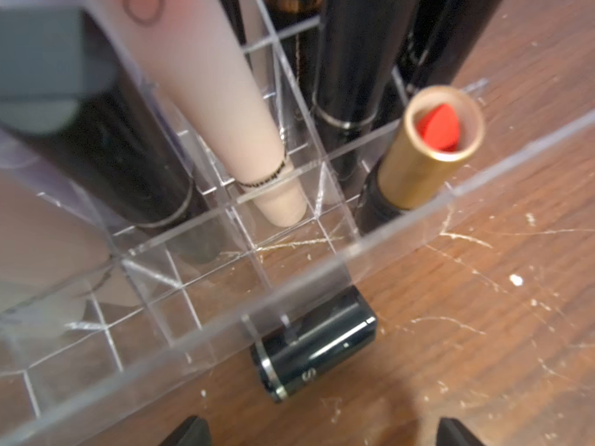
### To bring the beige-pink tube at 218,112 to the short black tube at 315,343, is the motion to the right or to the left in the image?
right

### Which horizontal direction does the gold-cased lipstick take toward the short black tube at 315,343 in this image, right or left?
left

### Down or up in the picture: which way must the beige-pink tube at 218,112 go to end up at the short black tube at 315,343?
down

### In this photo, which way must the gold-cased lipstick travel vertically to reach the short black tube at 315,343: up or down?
down

